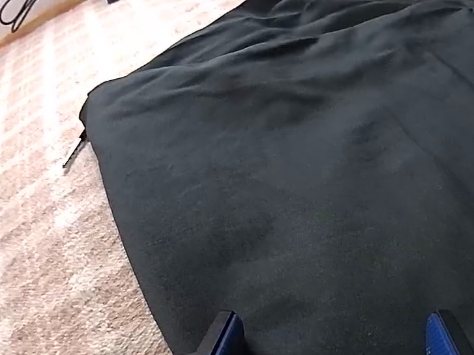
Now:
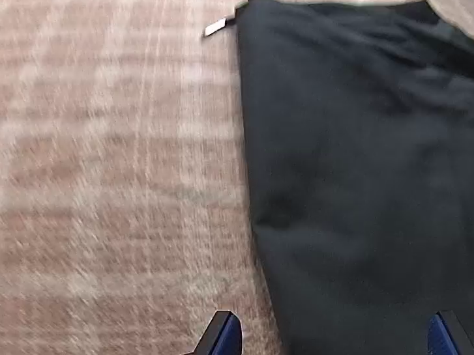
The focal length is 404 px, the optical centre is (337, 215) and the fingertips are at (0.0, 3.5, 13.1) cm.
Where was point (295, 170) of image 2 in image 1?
[199, 268]
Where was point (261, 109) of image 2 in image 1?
[131, 214]
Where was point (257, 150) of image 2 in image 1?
[142, 268]
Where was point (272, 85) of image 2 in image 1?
[134, 178]
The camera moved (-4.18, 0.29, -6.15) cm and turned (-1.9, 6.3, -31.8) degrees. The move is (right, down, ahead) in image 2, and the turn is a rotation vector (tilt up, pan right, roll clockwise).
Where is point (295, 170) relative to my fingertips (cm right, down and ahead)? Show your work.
Same point in image 1: (199, 268)
Lens distortion: small
With the camera's turn undone = (199, 268) rotated by (1.9, -6.3, 31.8) degrees = (145, 161)
Parallax in x = 145 - 295 = -150 px
Pixels from centre = 145 - 337 = -192 px
Depth = (focal length * move right - pixels from centre * move ahead) / parallax = (404 * (-4.18) - (-192) * (-6.15)) / (-150) = (-1688.72 - 1180.8) / (-150) = -2869.52 / (-150) = 19.1 cm
Right of the camera = (x - centre x) * depth / focal length = (295 - 337) * 19.1 / 404 = -2.0 cm
Down from the camera = (y - centre y) * depth / focal length = (170 - 215) * 19.1 / 404 = -2.1 cm
From the fingertips = (right, down, depth) - fingertips = (-2.0, -2.1, 19.1) - (0.0, 3.5, 13.1) = (-2.0, -5.6, 6.0) cm
Between the fingers? no
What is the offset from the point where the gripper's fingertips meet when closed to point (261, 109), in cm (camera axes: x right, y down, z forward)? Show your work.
Same point in image 1: (131, 214)
Lens distortion: noticeable, but triangulation still works here
With the camera's turn undone = (131, 214) rotated by (1.9, -6.3, 31.8) degrees = (111, 72)
Parallax in x = 111 - 261 = -150 px
Pixels from centre = 111 - 337 = -226 px
Depth = (focal length * move right - pixels from centre * move ahead) / parallax = (404 * (-4.18) - (-226) * (-6.15)) / (-150) = (-1688.72 - 1389.9) / (-150) = -3078.62 / (-150) = 20.5 cm
Right of the camera ~ -4.0 cm
Down from the camera ~ -5.6 cm
From the fingertips = (right, down, depth) - fingertips = (-4.0, -5.6, 20.5) - (0.0, 3.5, 13.1) = (-4.0, -9.1, 7.4) cm
Between the fingers? no
